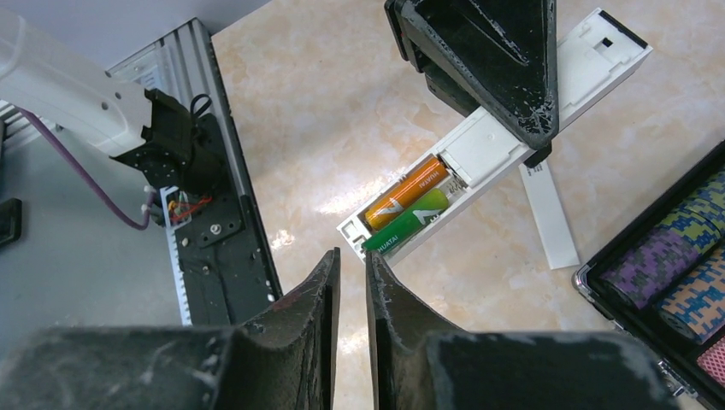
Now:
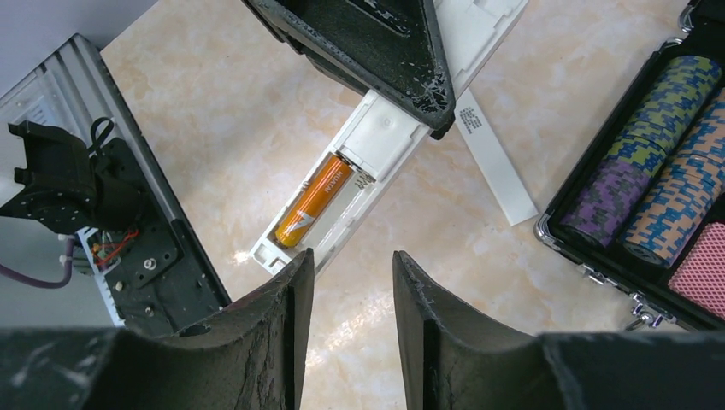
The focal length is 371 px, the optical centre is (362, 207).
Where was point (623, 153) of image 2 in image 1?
[677, 225]
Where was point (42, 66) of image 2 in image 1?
[161, 40]
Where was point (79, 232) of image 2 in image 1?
[162, 188]
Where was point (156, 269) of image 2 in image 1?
[220, 235]
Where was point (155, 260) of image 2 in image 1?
[220, 227]
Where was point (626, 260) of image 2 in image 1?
[658, 326]
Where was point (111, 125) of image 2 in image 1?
[209, 102]
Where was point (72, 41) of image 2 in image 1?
[190, 23]
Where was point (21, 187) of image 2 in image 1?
[143, 142]
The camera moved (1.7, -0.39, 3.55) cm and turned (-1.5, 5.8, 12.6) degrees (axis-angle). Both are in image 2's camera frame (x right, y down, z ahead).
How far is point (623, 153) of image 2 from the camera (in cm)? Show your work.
In image 1: (677, 225)
Lens distortion: small
With the camera's turn undone = (677, 225) rotated by (1.5, -5.8, -12.6) degrees = (614, 154)
Disparity in x = 614 - 623 = -9 px, too small to triangulate
Depth ≈ 29.6 cm
